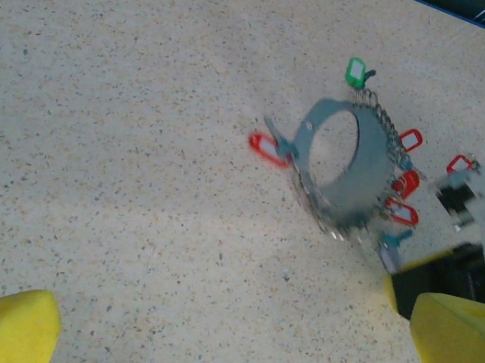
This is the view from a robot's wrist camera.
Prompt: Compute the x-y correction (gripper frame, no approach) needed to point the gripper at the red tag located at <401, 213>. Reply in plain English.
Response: The in-plane displacement from the gripper axis to the red tag located at <401, 213> amounts to 18 cm to the right and 14 cm down.

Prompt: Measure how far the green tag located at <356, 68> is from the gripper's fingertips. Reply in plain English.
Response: The fingertips are 42 cm from the green tag located at <356, 68>.

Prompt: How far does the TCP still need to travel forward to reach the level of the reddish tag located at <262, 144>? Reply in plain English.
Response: Around 26 cm forward.

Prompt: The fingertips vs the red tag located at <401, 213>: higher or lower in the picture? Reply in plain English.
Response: The fingertips are lower in the picture.

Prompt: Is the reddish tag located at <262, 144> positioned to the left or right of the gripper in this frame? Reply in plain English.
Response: Looks like right.

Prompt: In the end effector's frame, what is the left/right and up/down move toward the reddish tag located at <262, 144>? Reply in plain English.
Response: In the gripper frame, pointing the fingers straight at the reddish tag located at <262, 144> calls for a shift of 3 cm to the right and 6 cm down.

